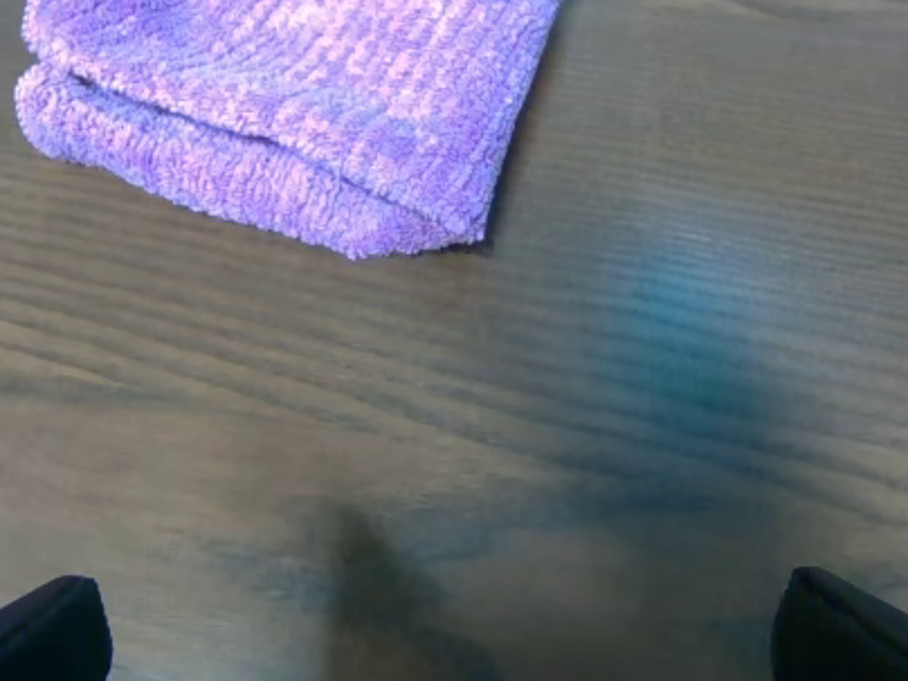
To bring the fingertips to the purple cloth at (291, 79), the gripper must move 3.9 cm left, 4.9 cm up and 15.5 cm forward.
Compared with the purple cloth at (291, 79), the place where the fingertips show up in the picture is lower.
